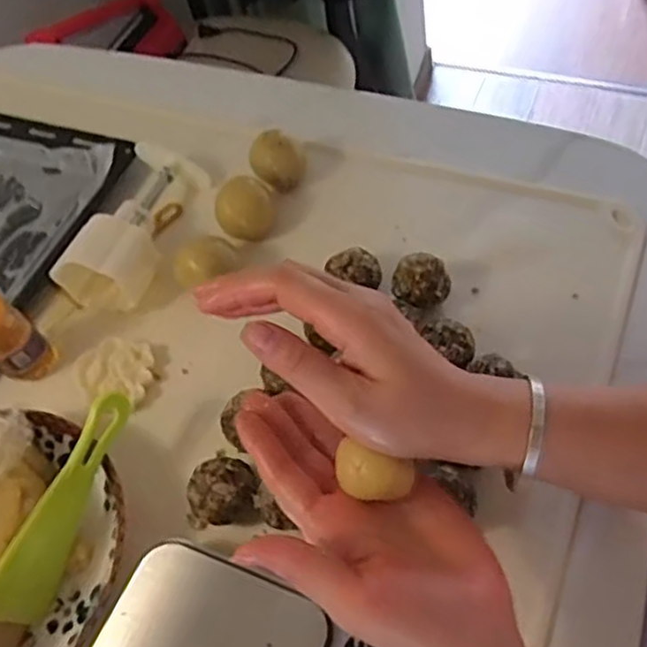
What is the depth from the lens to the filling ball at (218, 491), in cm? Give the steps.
Opposite edges: (220, 452), (220, 527)
Physical size across the view ≈ 4.7 cm
Apparent size = 527 − 452 = 75 px
Focal length ≈ 680 px
Distance = focal length × physical size / apparent size = 680 × 4.7 / 75 = 42.6 cm
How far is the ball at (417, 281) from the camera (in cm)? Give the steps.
Opposite edges: (391, 281), (451, 281)
Physical size across the view ≈ 4.5 cm
Apparent size = 451 − 391 = 60 px
Distance = focal length × physical size / apparent size = 680 × 4.5 / 60 = 51.0 cm
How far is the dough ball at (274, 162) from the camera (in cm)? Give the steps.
Opposite edges: (253, 142), (302, 180)
Physical size across the view ≈ 5.5 cm
Apparent size = √((302 − 253)² + (180 − 142)²) = 62 px
Distance = focal length × physical size / apparent size = 680 × 5.5 / 62 = 60.3 cm
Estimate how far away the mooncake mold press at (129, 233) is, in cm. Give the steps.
Opposite edges: (188, 160), (79, 308)
Physical size across the view ≈ 14.8 cm
Apparent size = √((188 − 79)² + (308 − 160)²) = 184 px
Distance = focal length × physical size / apparent size = 680 × 14.8 / 184 = 54.7 cm
